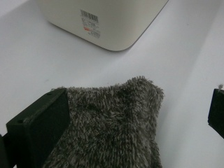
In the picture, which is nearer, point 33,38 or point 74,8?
point 74,8

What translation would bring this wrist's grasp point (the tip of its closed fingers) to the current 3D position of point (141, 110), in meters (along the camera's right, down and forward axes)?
(0.005, 0.015, 0.016)

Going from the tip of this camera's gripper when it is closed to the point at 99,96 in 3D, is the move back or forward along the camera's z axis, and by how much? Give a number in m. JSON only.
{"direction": "forward", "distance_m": 0.039}

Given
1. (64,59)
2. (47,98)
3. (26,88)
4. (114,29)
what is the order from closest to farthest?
(47,98)
(114,29)
(26,88)
(64,59)

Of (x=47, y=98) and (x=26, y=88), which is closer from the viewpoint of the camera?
(x=47, y=98)

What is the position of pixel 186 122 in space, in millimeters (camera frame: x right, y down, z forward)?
(88, 45, 172)

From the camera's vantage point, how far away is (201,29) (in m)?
0.252

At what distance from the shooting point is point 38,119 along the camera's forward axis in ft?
0.225

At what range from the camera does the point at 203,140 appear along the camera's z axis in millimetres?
161

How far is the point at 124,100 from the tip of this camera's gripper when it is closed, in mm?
39

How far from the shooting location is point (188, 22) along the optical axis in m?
0.264

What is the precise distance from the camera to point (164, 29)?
0.255 m

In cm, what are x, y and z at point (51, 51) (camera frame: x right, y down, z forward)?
(-9.1, -5.0, 23.9)

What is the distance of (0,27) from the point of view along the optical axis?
0.273m

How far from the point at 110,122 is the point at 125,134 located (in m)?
0.026

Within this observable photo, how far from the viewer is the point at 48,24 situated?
27.2 cm

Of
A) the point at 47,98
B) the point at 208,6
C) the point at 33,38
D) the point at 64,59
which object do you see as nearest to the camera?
the point at 47,98

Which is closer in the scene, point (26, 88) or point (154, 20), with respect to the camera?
point (26, 88)

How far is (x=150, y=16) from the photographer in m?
0.235

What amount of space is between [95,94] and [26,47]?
0.536ft

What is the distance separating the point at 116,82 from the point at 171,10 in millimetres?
191

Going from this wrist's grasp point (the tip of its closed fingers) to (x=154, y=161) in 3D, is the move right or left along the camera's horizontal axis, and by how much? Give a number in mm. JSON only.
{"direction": "right", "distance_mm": 19}

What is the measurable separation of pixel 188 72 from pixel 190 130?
0.275 ft

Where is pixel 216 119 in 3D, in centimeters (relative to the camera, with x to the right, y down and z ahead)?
(5.9, 2.1, 8.1)

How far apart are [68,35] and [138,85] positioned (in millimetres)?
169

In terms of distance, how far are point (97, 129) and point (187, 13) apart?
27.2cm

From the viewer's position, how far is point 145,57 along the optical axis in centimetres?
22.5
